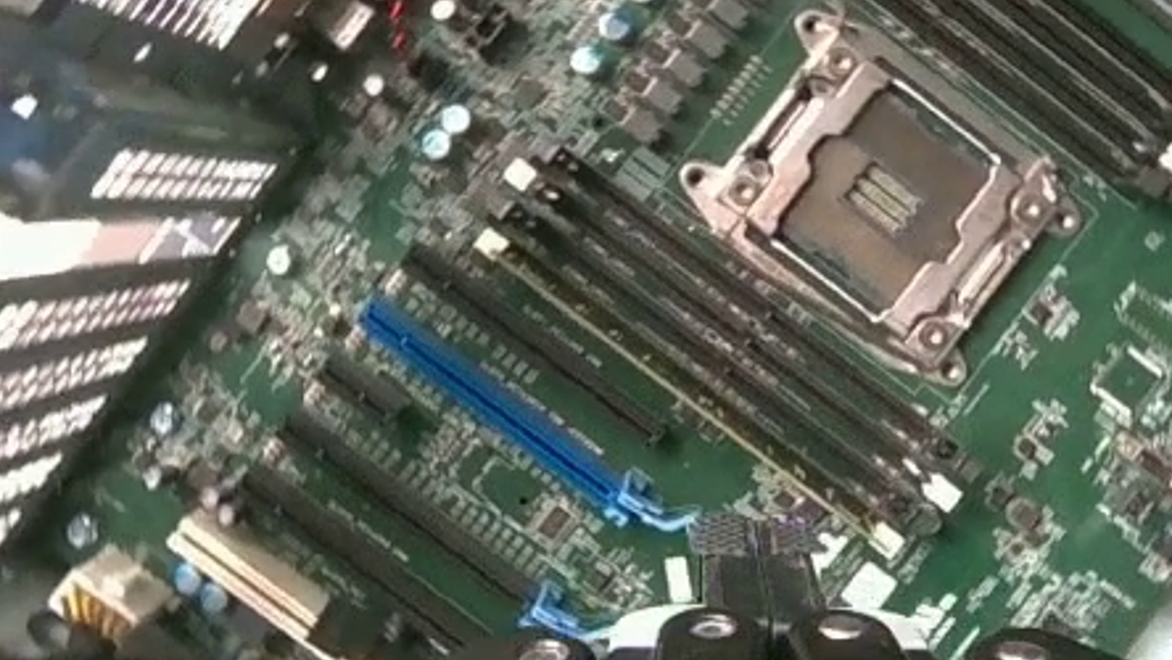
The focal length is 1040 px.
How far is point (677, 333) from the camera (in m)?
0.304
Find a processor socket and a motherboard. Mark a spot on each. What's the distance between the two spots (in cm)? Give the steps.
Processor socket: at (877, 191), depth ≈ 30.7 cm
Motherboard: at (748, 178), depth ≈ 30.1 cm
Difference in the image plane ≈ 3.9 cm
Depth difference = 30.7 − 30.1 = 0.6 cm
Distance = √(difference in the image plane² + depth difference²) = √(3.9² + 0.6²) = 3.9 cm
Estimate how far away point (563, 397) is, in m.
0.308
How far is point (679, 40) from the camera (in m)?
0.306
